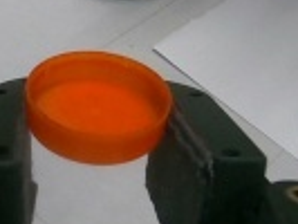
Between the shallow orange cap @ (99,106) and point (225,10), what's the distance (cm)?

17.2 centimetres

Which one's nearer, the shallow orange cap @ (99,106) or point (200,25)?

the shallow orange cap @ (99,106)

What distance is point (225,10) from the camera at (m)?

0.267 metres

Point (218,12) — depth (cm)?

26.5 centimetres

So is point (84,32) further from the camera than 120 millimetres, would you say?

yes

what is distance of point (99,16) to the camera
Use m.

0.250 metres

